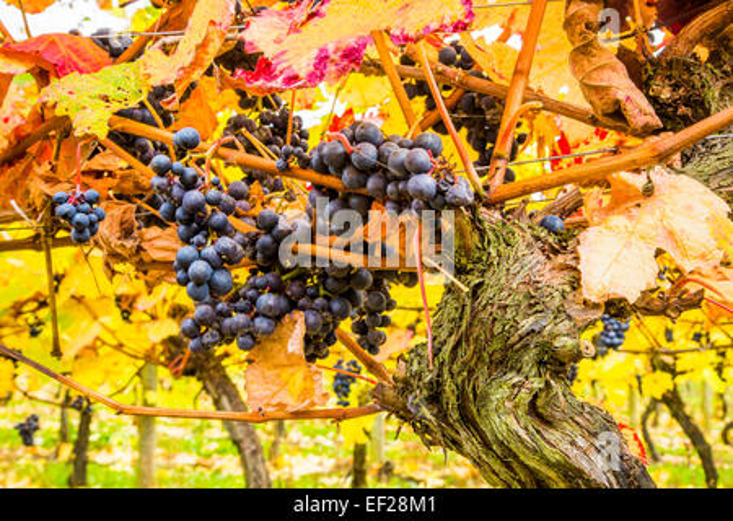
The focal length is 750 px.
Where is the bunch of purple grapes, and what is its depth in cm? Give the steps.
Position in the image: (390, 171)
Endpoints: (311, 155), (471, 189)
Span in pixels = sqrt((471 - 311)^2 + (189 - 155)^2) = 164 px
Actual span ≈ 8.9 cm
Depth = focal length * actual span / span in pixels = 750 * 8.9 / 164 = 40.7 cm
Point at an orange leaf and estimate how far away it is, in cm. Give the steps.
Position in the image: (284, 372)
Endpoints: (282, 409), (289, 315)
Span in pixels = sqrt((289 - 282)^2 + (409 - 315)^2) = 94 px
Actual span ≈ 6.2 cm
Depth = focal length * actual span / span in pixels = 750 * 6.2 / 94 = 49.5 cm
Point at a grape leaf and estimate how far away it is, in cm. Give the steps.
Position in the image: (96, 96)
Endpoints: (56, 108), (142, 83)
Span in pixels = sqrt((142 - 56)^2 + (108 - 83)^2) = 90 px
Actual span ≈ 5.6 cm
Depth = focal length * actual span / span in pixels = 750 * 5.6 / 90 = 46.7 cm
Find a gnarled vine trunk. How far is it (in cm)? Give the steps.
Position in the image: (512, 368)
Endpoints: (466, 228), (548, 485)
Span in pixels = sqrt((548 - 466)^2 + (485 - 228)^2) = 270 px
Actual span ≈ 16.6 cm
Depth = focal length * actual span / span in pixels = 750 * 16.6 / 270 = 46.1 cm
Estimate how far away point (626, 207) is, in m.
0.431
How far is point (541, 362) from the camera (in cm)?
44.9
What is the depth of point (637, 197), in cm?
42.8
